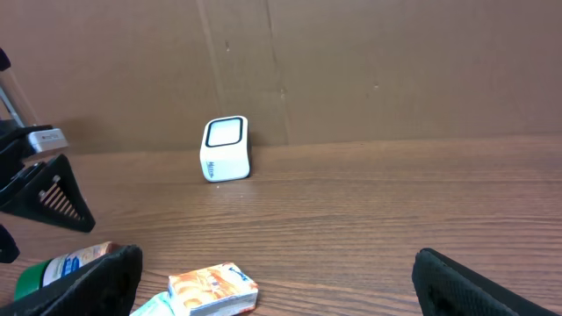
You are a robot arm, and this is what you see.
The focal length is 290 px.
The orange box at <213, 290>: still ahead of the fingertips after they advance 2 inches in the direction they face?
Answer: Yes.
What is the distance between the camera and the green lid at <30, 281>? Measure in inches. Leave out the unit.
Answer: 11.0
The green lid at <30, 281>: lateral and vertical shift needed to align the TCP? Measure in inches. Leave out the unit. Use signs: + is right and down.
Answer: -9.7, 6.2
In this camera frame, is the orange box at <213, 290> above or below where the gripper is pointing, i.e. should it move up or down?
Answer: down
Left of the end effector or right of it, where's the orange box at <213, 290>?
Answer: left
